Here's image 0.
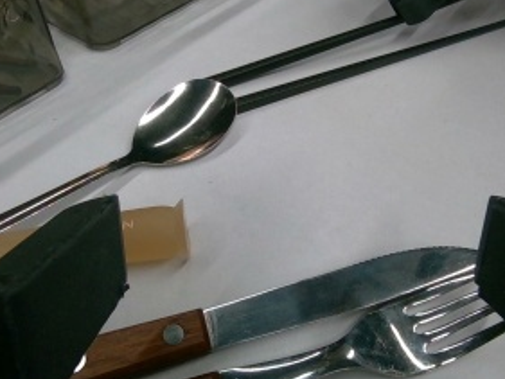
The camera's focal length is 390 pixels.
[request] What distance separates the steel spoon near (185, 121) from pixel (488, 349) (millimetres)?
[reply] 141 millimeters
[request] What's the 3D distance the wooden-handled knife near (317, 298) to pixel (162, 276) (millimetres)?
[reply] 53 millimeters
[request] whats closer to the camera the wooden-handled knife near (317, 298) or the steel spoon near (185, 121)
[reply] the wooden-handled knife
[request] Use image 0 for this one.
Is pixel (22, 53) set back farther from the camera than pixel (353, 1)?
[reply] nope
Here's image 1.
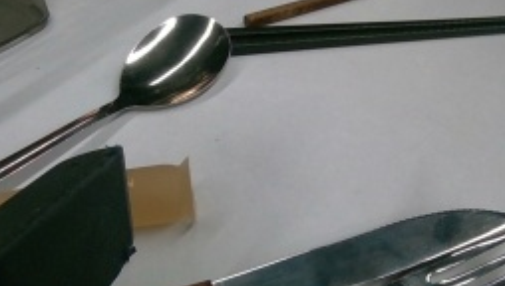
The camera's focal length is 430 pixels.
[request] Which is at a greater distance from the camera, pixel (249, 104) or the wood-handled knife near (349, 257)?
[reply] pixel (249, 104)
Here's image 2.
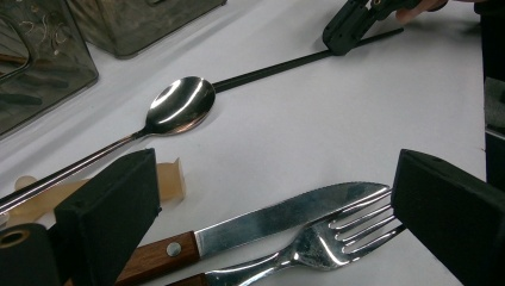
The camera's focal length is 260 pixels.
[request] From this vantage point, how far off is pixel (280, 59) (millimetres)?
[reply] 228 millimeters
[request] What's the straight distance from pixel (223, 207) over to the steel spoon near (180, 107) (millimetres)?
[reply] 73 millimeters
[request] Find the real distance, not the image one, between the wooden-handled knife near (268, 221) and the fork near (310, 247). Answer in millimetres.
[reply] 22 millimeters
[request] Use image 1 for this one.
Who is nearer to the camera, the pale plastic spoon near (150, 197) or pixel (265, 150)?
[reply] the pale plastic spoon near (150, 197)
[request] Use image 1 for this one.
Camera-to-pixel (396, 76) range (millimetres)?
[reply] 193 millimeters
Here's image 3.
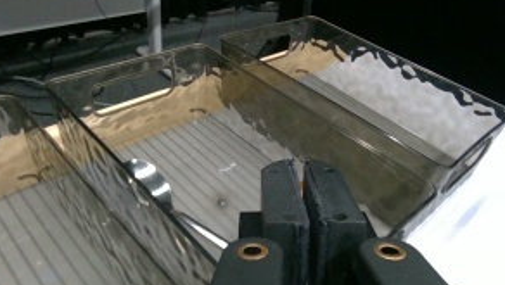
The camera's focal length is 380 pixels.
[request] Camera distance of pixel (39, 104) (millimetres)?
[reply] 1492 millimeters
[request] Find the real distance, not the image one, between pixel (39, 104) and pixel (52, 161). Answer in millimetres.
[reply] 1420 millimeters
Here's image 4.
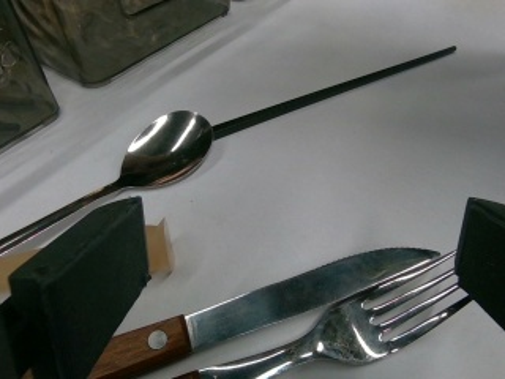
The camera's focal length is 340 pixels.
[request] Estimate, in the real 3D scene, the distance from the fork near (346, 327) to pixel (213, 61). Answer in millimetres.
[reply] 196 millimeters
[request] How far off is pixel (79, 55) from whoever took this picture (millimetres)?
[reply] 200 millimeters
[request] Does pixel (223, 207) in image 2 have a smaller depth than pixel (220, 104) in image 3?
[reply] yep
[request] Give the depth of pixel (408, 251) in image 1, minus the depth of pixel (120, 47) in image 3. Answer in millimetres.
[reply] -1791 millimeters
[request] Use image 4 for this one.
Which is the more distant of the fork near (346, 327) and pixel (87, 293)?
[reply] the fork near (346, 327)
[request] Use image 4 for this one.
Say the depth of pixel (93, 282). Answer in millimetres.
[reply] 69 millimeters
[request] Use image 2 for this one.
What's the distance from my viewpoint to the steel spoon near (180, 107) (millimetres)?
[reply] 168 millimeters
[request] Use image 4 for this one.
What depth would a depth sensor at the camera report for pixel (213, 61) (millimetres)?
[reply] 244 millimeters
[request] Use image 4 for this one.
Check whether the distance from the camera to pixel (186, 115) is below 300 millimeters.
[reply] yep
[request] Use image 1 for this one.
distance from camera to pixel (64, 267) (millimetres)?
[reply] 71 millimeters
